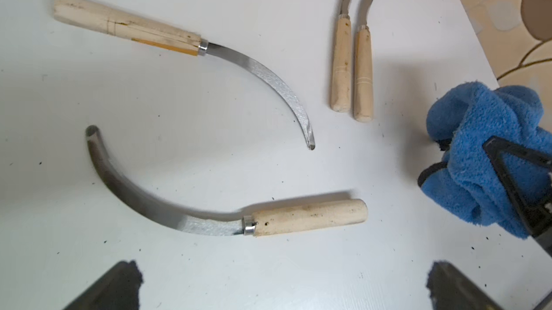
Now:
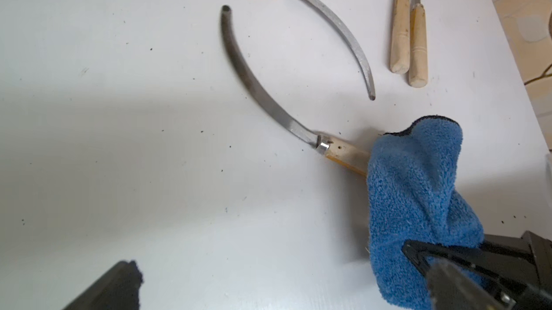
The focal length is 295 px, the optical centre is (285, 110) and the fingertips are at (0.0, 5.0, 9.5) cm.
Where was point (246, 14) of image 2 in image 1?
[153, 90]
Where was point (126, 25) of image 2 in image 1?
[7, 145]
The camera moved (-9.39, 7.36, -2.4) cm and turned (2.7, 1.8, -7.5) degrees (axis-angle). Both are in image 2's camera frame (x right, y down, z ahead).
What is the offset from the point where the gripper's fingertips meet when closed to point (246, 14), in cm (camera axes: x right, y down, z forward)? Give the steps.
Same point in image 1: (153, 90)
Lens distortion: small
With the camera's turn undone = (153, 90) rotated by (-2.7, -1.8, 7.5) degrees = (145, 86)
Disparity in x = 145 - 246 = -101 px
Pixels from centre = 145 - 285 = -140 px
Depth = (focal length * move right - pixels from centre * move ahead) / disparity = (295 * (-9.39) - (-140) * (-2.4)) / (-101) = (-2770.05 - 336) / (-101) = -3106.05 / (-101) = 30.8 cm
Right of the camera ~ -4.1 cm
Down from the camera ~ -9.3 cm
From the fingertips = (right, down, depth) - fingertips = (-4.1, -9.3, 30.8) - (0.0, 5.0, 9.5) = (-4.1, -14.3, 21.3) cm
Is that point where the fingertips would close? no
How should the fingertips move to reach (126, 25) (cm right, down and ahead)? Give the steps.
Same point in image 1: (7, 145)
Lens distortion: small
With the camera's turn undone = (7, 145) rotated by (-2.7, -1.8, 7.5) degrees = (-15, 122)
Disparity in x = -15 - 126 = -141 px
Pixels from centre = -15 - 285 = -300 px
Depth = (focal length * move right - pixels from centre * move ahead) / disparity = (295 * (-9.39) - (-300) * (-2.4)) / (-141) = (-2770.05 - 720) / (-141) = -3490.05 / (-141) = 24.8 cm
Right of the camera ~ -13.4 cm
Down from the camera ~ -6.7 cm
From the fingertips = (right, down, depth) - fingertips = (-13.4, -6.7, 24.8) - (0.0, 5.0, 9.5) = (-13.4, -11.7, 15.3) cm
Is that point where the fingertips would close? no
